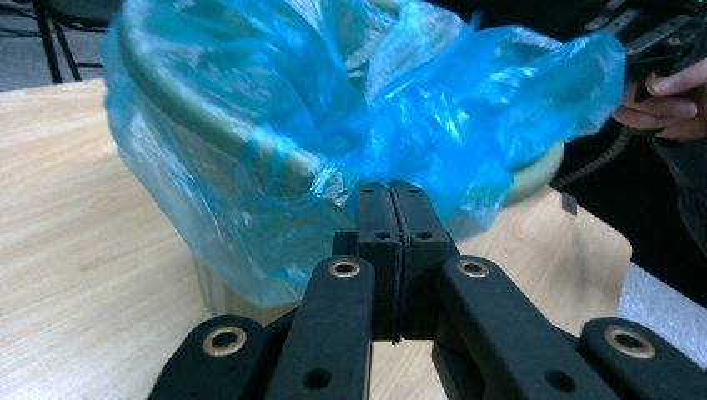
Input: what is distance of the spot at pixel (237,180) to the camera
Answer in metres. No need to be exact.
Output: 0.13 m.
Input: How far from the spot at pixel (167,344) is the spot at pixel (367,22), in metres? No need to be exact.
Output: 0.25 m.
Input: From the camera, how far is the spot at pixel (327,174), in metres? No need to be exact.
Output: 0.11 m.
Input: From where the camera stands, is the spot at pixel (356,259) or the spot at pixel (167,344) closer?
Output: The spot at pixel (356,259).
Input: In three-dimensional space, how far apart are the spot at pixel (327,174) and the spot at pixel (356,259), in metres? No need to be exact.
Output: 0.04 m.
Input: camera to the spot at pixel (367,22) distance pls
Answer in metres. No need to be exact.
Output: 0.22 m.
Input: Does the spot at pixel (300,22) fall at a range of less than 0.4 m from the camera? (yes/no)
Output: Yes.
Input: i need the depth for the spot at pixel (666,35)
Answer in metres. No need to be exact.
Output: 0.24 m.
